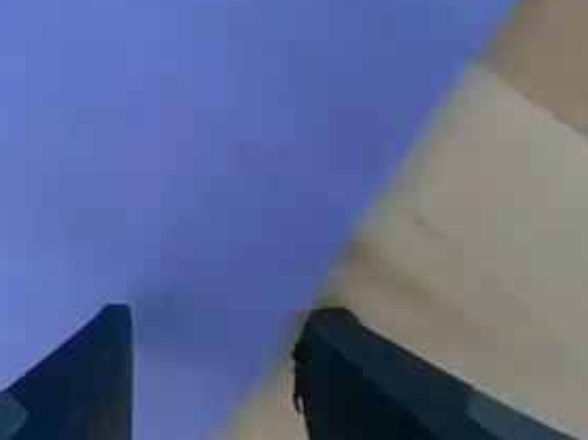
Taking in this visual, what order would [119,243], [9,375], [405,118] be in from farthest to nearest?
[9,375], [119,243], [405,118]

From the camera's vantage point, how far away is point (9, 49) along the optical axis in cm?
10.2

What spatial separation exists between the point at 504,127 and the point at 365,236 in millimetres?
23

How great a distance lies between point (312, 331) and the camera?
0.10m

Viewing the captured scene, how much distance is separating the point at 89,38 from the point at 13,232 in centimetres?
4.2

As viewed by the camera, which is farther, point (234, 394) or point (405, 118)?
point (234, 394)

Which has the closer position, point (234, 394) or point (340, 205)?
point (340, 205)

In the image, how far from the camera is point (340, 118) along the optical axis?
9.0 centimetres

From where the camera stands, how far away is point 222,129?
9.6 centimetres

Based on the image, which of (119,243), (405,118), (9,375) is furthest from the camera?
(9,375)

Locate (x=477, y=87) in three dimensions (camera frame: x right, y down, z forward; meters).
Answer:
(0.020, -0.015, 0.084)

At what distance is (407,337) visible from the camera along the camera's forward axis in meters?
0.10

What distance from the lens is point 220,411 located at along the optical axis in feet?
0.39

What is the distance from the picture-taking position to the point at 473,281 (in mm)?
94

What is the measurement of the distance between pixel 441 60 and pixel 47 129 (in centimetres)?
6.1

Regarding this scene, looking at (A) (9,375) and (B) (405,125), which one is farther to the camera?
(A) (9,375)

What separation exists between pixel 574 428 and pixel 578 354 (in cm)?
1.2

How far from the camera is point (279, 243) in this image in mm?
101

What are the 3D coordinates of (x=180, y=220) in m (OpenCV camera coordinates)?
(-0.018, 0.000, 0.105)

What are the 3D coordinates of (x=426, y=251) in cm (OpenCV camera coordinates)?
(1.7, 0.4, 9.4)

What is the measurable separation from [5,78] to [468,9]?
0.07 metres

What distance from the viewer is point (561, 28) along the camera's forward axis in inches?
3.10
